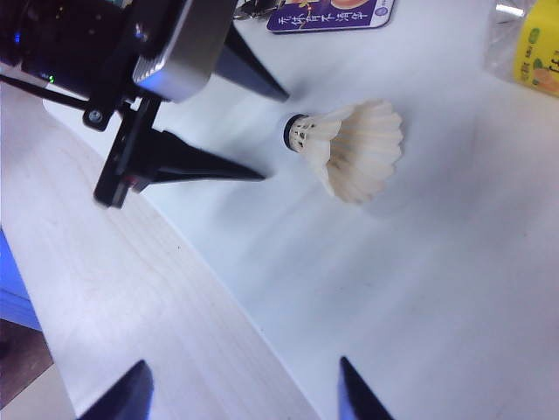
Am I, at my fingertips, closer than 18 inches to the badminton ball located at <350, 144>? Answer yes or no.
Yes
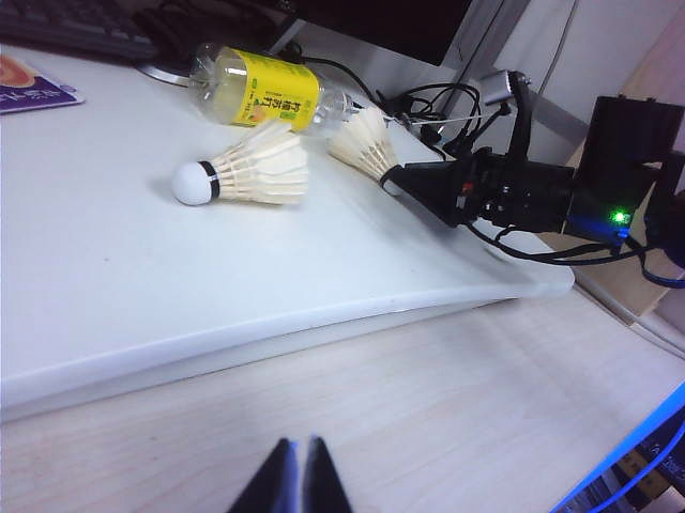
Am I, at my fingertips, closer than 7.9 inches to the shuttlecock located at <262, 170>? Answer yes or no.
No
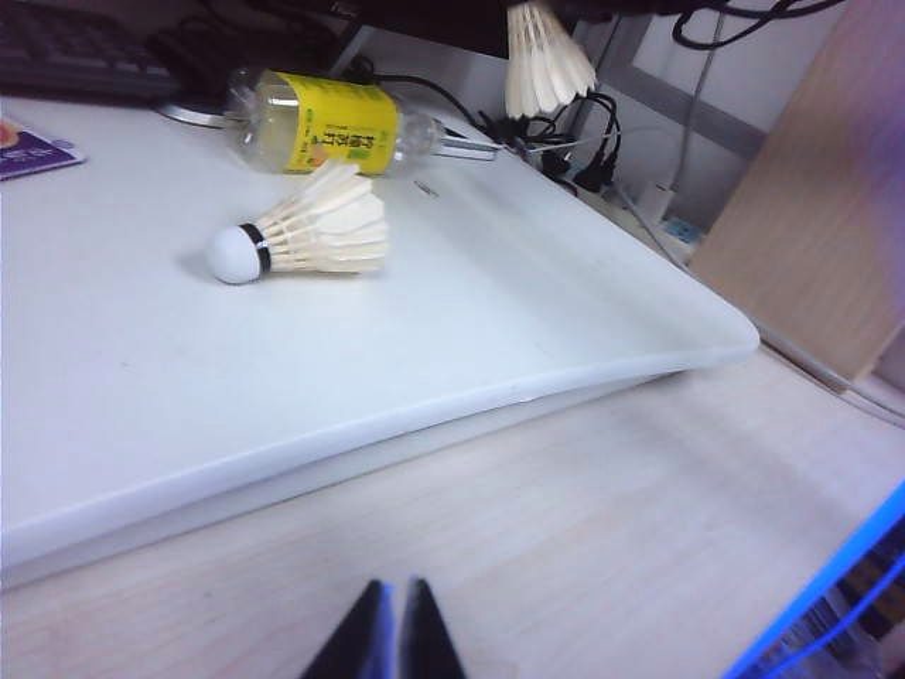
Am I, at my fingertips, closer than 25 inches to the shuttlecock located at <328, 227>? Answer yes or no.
Yes
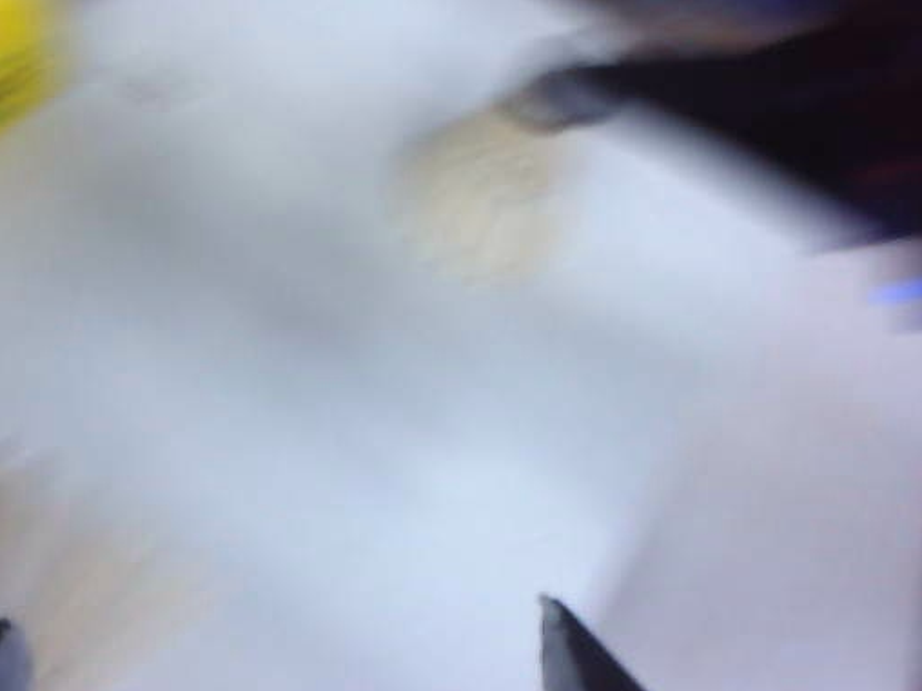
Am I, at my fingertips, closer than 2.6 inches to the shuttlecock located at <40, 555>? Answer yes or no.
No
